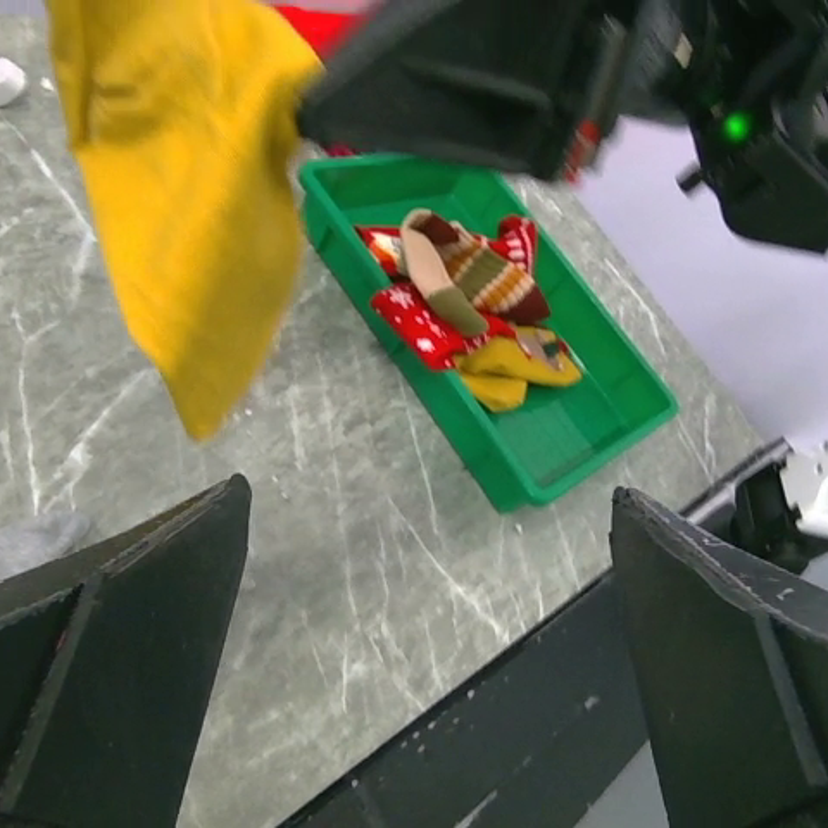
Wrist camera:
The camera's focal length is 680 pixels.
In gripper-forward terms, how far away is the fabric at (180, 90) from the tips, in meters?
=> Approx. 0.097 m.
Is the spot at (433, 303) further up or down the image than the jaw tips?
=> In the image, the spot at (433, 303) appears further up.
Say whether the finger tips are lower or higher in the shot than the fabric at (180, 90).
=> In the shot, the finger tips appear lower than the fabric at (180, 90).
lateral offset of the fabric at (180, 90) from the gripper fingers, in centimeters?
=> About 6.8 cm to the left.
